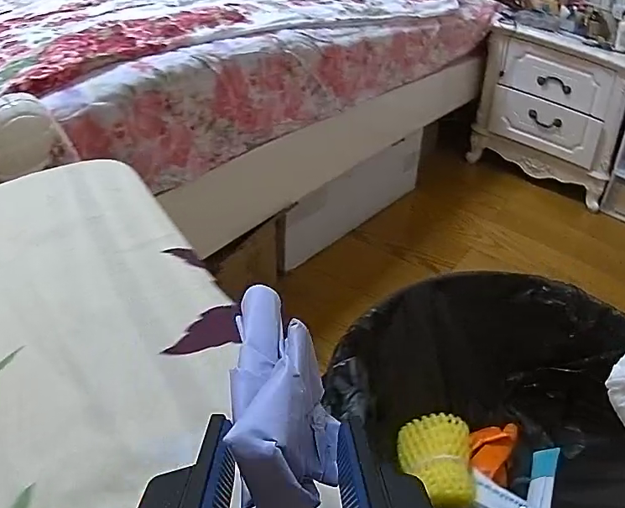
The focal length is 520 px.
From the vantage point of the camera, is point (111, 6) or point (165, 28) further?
point (111, 6)

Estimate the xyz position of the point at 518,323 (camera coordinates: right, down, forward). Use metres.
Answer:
(0.168, 0.054, 0.397)

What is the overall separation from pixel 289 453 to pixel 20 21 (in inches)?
47.97

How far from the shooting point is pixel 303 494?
9.6 cm

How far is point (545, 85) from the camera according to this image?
1585 mm

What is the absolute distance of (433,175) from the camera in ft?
5.856

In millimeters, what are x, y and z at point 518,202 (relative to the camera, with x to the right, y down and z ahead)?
(702, -185, 1675)

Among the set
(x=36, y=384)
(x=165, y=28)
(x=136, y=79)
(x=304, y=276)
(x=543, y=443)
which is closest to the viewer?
(x=36, y=384)

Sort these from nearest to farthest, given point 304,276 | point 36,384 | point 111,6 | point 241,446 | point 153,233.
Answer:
1. point 241,446
2. point 36,384
3. point 153,233
4. point 111,6
5. point 304,276

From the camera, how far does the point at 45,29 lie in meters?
0.776

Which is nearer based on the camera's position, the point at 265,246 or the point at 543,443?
the point at 543,443

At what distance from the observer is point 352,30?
1.047 metres

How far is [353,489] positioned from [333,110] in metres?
1.040

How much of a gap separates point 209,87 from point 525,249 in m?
1.073

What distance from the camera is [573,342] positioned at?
0.380 metres

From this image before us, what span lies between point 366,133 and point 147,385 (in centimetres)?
110.0

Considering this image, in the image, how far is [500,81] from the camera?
1683 millimetres

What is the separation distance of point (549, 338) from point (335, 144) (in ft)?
2.702

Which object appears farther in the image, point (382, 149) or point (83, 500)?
point (382, 149)

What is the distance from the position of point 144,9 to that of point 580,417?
995mm

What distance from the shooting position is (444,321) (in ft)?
1.255

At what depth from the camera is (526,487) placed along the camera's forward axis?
334 mm

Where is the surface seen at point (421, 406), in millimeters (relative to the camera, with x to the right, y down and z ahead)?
(80, 109, 359)
